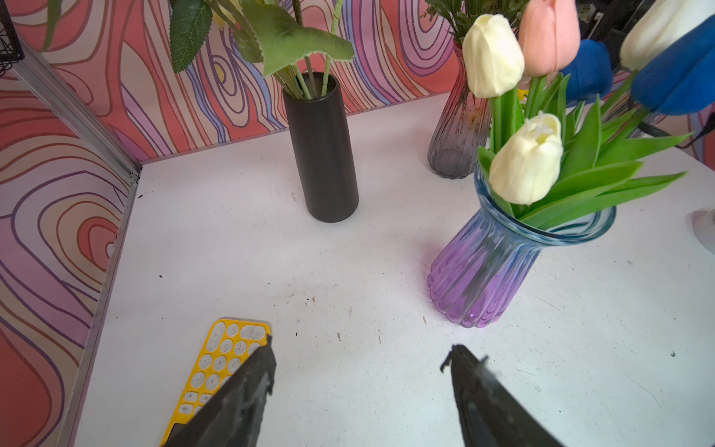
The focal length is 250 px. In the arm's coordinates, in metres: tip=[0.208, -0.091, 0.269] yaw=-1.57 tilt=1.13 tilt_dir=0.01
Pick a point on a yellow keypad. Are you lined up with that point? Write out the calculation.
Yellow keypad: pixel (228, 356)
Where the gripper would land, going straight down: (360, 406)
Error right in the picture ≈ -0.176 m
Error up in the picture ≈ 0.051 m
Picture right, in the arm's axes = (cos(yaw), sin(yaw)) = (cos(-1.57), sin(-1.57)) = (0.001, -1.000)
Picture up, in the arm's axes = (-sin(yaw), cos(yaw)) = (1.000, 0.001)
Move = error right * picture right + error up * picture up = -0.176 * (0.001, -1.000) + 0.051 * (1.000, 0.001) = (0.051, 0.176) m
New position = tip + move = (0.208, -0.091) + (0.051, 0.176) = (0.259, 0.085) m
Distance to move = sqrt(0.051^2 + 0.176^2) = 0.183 m
Lined up (within 0.02 m)? 0.183 >= 0.02, so no
